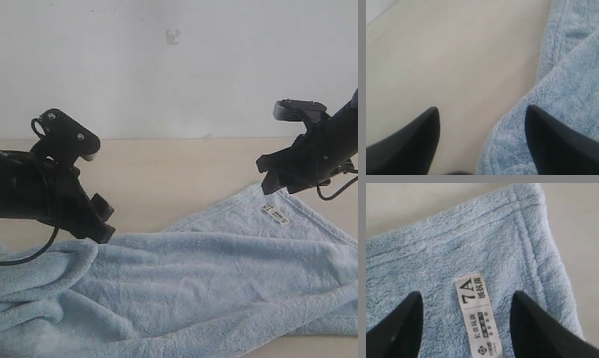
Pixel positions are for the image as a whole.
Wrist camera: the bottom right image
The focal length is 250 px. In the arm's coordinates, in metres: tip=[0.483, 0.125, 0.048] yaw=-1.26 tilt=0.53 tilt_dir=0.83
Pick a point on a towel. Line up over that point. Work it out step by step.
Towel: at (409, 264)
Going straight down, the gripper lands at: (483, 299)
Gap right in the image: about -0.054 m
Gap up in the image: about 0.022 m
Image right, in the arm's axes = (cos(yaw), sin(yaw)) = (cos(-1.26), sin(-1.26)) = (0.306, -0.952)
Image up, in the arm's axes = (-sin(yaw), cos(yaw)) = (0.952, 0.306)
Move = gap right * image right + gap up * image up = -0.054 * (0.306, -0.952) + 0.022 * (0.952, 0.306) = (0.004, 0.058) m
Goal = tip + move = (0.483, 0.125) + (0.004, 0.058) = (0.487, 0.183) m
Distance to move = sqrt(0.004^2 + 0.058^2) = 0.058 m
Lined up already (within 0.02 m)? 0.058 >= 0.02, so no
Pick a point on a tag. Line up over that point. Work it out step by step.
Tag: at (480, 317)
Going straight down, the gripper lands at: (483, 299)
Gap right in the image: about -0.002 m
Gap up in the image: about -0.011 m
Image right, in the arm's axes = (cos(yaw), sin(yaw)) = (cos(-1.26), sin(-1.26)) = (0.306, -0.952)
Image up, in the arm's axes = (-sin(yaw), cos(yaw)) = (0.952, 0.306)
Move = gap right * image right + gap up * image up = -0.002 * (0.306, -0.952) + (-0.011) * (0.952, 0.306) = (-0.011, -0.001) m
Goal = tip + move = (0.483, 0.125) + (-0.011, -0.001) = (0.472, 0.124) m
Distance to move = sqrt((-0.011)^2 + (-0.001)^2) = 0.011 m
Lined up already (within 0.02 m)? 0.011 < 0.02, so yes
